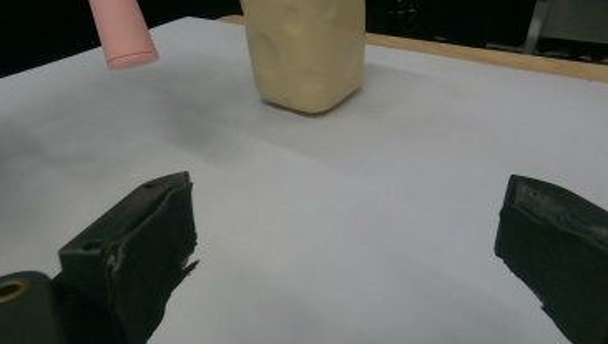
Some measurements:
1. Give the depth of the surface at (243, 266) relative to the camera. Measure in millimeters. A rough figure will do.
194 millimeters
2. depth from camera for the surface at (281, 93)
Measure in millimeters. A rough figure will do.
313 millimeters
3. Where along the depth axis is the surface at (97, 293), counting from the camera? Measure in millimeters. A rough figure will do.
63 millimeters
